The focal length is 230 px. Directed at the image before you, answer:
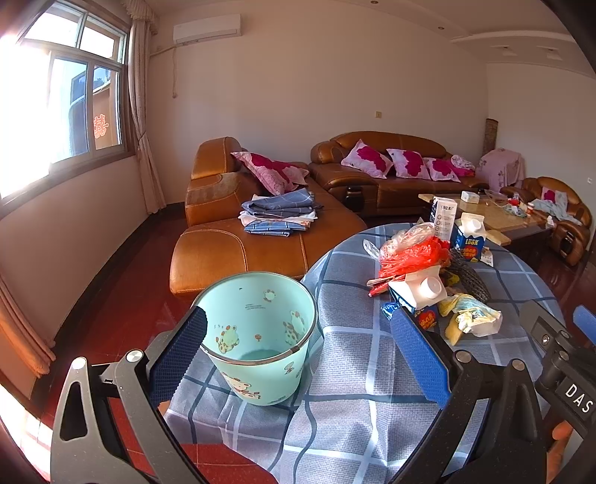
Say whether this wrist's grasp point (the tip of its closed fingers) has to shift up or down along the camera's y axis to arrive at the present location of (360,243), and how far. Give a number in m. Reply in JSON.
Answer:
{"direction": "up", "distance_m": 0.038}

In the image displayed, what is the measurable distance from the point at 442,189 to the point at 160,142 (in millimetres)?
3206

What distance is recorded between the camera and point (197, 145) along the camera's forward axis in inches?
90.94

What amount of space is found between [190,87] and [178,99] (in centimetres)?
20.1

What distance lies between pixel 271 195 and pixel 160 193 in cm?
159.7

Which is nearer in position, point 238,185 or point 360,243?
point 360,243

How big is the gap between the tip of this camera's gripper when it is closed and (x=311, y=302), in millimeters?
256

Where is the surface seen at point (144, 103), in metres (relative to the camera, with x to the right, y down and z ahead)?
(-1.683, -1.547, 1.732)

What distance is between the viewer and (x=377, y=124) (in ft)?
8.474

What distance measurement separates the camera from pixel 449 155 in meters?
2.545

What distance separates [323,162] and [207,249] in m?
1.782

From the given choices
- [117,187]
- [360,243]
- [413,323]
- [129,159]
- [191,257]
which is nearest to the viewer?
[413,323]

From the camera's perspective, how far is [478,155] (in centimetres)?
298.3

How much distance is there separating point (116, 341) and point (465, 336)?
1.444 metres

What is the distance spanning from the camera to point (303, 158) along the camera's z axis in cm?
265.0

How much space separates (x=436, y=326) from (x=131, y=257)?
7.231ft

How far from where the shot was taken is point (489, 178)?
2.531 meters

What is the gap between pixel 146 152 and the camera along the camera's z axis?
1.958 m

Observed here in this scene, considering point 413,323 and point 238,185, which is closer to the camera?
point 413,323

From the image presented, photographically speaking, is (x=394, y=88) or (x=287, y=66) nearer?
(x=287, y=66)

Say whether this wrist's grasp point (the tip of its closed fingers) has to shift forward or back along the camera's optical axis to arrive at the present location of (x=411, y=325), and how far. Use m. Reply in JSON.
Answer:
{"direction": "back", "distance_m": 0.040}

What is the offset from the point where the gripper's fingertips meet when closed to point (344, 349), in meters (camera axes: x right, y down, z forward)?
(0.060, 0.101, 0.144)

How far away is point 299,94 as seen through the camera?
7.483 ft

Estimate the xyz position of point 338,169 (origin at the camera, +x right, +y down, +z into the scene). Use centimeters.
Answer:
(38.2, -71.6, 208.2)

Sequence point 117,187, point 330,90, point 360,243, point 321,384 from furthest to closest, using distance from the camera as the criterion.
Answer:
point 330,90, point 117,187, point 360,243, point 321,384

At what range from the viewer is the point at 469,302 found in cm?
25.5

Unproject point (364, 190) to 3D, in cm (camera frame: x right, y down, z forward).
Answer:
(58.5, -48.1, 194.7)
